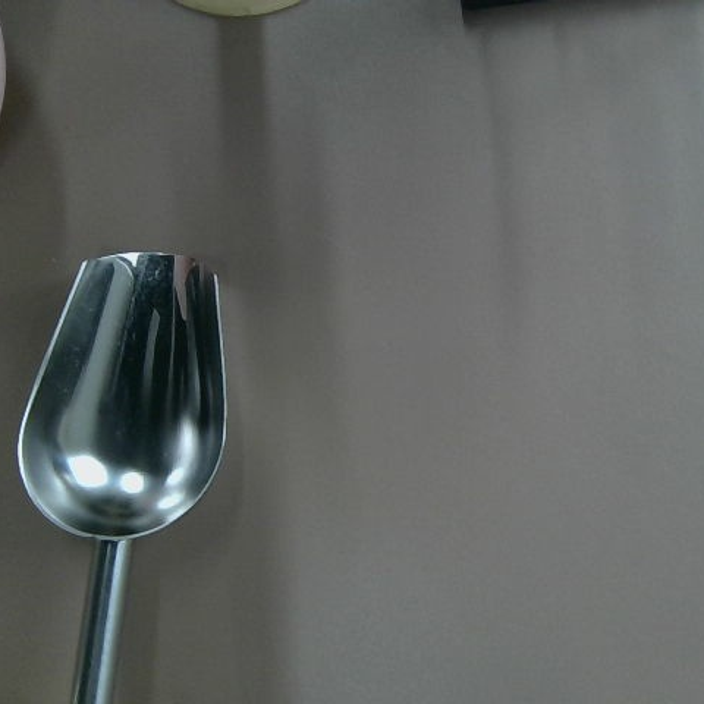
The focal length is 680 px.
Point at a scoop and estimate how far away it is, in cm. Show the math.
Pixel: (122, 433)
Endpoints: (19, 439), (194, 502)
Size in the image = √((194 − 19)² + (502 − 439)²) = 186 px
Physical size ≈ 8.8 cm
Distance from the camera = focal length × physical size / size in the image = 680 × 8.8 / 186 = 32.2 cm
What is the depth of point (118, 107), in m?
0.37
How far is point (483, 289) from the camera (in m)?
0.37
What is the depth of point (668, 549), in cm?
36.3
